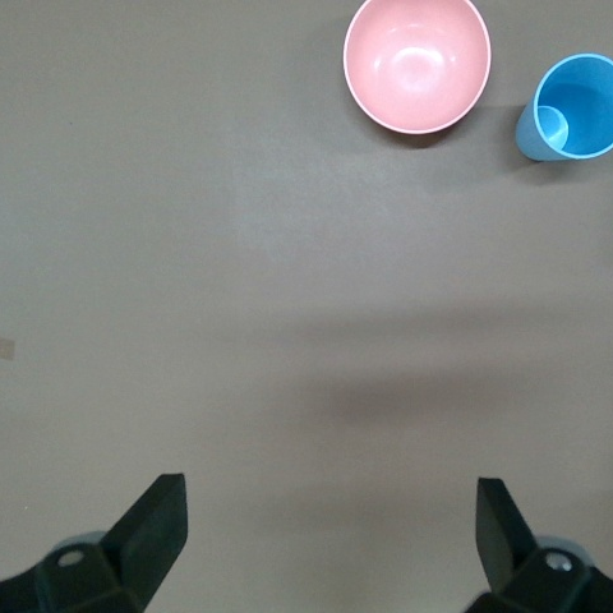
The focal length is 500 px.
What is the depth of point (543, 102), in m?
0.495
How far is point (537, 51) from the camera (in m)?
0.497
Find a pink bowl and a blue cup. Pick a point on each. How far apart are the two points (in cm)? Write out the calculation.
Pink bowl: pixel (414, 54), depth ≈ 48.4 cm
Blue cup: pixel (579, 114), depth ≈ 47.6 cm
Offset across the image ≈ 17.1 cm
Depth offset = 48.4 - 47.6 = 0.8 cm
Total distance = sqrt(offset across the image^2 + depth offset^2) = sqrt(17.1^2 + 0.8^2) = 17.1 cm
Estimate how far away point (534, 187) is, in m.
0.516
